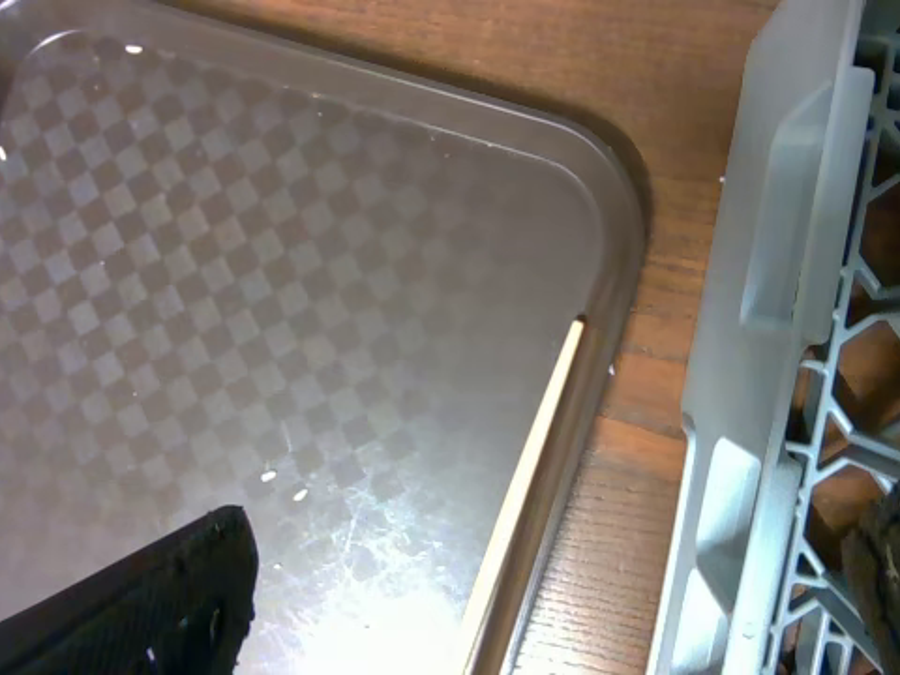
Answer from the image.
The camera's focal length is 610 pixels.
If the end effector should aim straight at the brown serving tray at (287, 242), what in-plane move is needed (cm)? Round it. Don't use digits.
Eleven centimetres left and zero centimetres up
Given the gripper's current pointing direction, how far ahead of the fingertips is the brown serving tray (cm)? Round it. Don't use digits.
Seventeen centimetres
